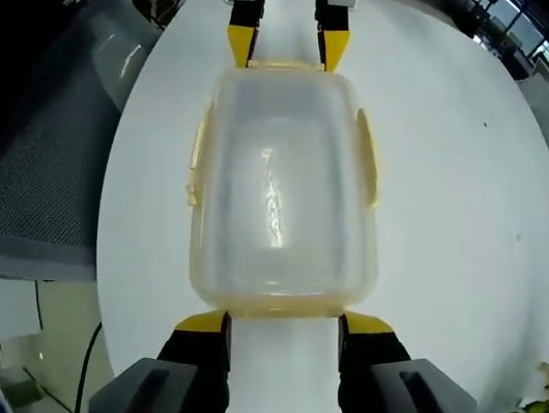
Tell me how far into the scene the table at (285, 48) sits, measured from the camera. Round it. Tell me briefly.
=> Estimated at 25cm.
What's the length of the vector from the surface at (438, 283) to the surface at (261, 323)? Round it. Tell me briefly.
=> Straight line: 19cm.
what is distance of the surface at (389, 56) to the camera
Round it. Answer in a sentence.
=> The surface at (389, 56) sits about 26cm away.
in the picture how much farther away the surface at (376, 59) is than the surface at (261, 323)
Round it. Answer in a sentence.
=> The gap is 9cm.
